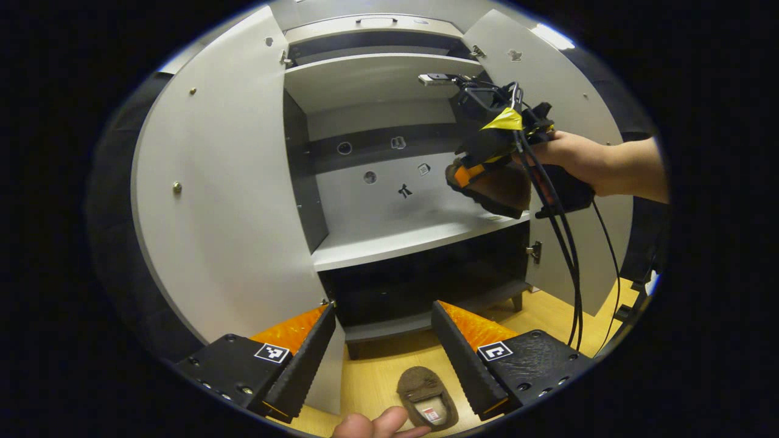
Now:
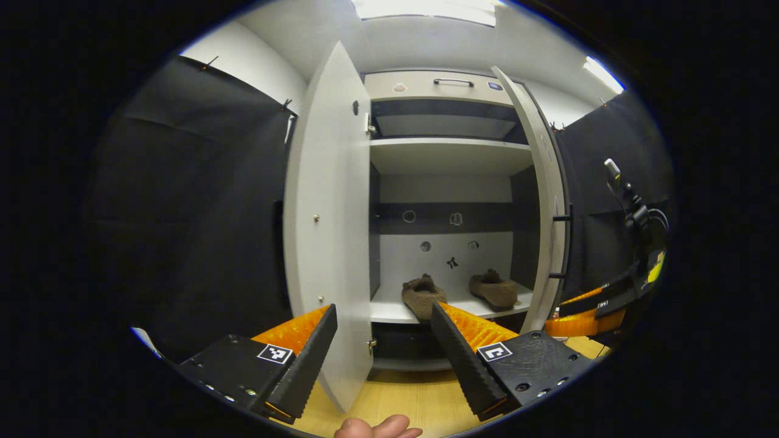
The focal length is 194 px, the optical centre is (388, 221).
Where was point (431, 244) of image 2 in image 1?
[376, 174]
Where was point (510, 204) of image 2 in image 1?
[454, 124]
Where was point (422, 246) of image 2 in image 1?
[366, 177]
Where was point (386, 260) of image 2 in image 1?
[329, 199]
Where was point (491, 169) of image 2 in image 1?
[425, 90]
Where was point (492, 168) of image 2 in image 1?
[427, 89]
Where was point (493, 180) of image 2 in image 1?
[431, 104]
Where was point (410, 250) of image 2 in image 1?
[353, 184]
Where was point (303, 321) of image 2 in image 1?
on the gripper
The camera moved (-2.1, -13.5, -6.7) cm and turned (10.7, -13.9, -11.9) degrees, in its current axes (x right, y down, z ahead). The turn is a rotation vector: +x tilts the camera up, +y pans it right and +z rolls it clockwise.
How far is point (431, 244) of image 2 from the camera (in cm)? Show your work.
In image 1: (376, 174)
Lens distortion: too large to triangulate
Estimated depth: about 63.7 cm
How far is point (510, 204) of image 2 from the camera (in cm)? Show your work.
In image 1: (454, 124)
Lens distortion: too large to triangulate
Estimated depth: about 61.9 cm
